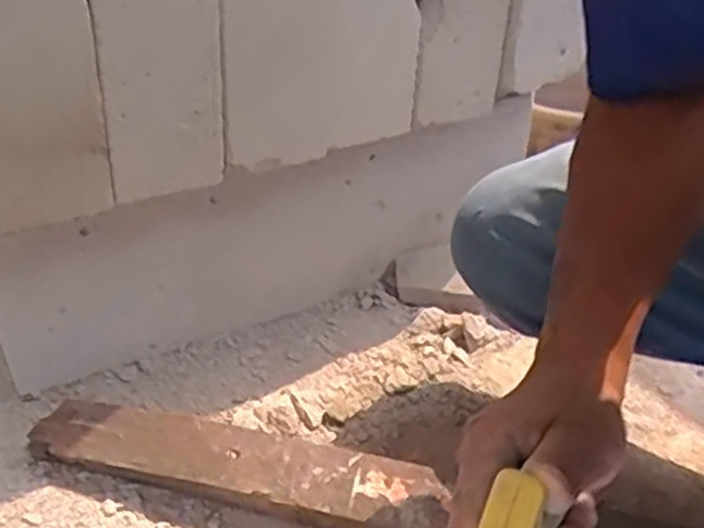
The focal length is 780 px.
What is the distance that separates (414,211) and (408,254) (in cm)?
4.9

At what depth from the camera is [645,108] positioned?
43.1 cm

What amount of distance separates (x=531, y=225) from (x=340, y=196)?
253mm

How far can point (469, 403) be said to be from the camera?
0.738 meters

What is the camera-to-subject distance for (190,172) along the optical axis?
63.1cm

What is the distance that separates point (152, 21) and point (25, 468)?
38.2cm

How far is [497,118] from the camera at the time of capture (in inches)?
34.15

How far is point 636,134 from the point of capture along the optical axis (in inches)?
17.20

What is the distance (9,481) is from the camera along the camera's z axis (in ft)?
2.023

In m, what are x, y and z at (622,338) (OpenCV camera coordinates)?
(0.144, 0.040, 0.440)

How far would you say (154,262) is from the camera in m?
0.706

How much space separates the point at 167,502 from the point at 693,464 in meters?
0.442

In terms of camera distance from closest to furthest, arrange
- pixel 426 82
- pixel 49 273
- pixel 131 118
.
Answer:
pixel 131 118 → pixel 49 273 → pixel 426 82

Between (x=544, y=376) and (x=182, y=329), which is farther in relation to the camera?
(x=182, y=329)

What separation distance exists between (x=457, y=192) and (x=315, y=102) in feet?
0.866

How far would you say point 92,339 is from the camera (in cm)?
69.8

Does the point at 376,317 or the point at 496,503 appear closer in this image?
the point at 496,503

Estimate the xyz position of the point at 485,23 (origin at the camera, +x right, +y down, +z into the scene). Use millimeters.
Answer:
(120, -221, 741)

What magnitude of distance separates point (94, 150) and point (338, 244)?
32.2cm

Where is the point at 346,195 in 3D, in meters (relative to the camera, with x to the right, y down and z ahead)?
(-0.007, -0.070, 0.801)

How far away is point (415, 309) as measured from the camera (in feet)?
2.747

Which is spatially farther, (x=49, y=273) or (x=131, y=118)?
(x=49, y=273)

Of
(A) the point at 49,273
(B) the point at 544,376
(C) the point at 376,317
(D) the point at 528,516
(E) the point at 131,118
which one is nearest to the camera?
(D) the point at 528,516
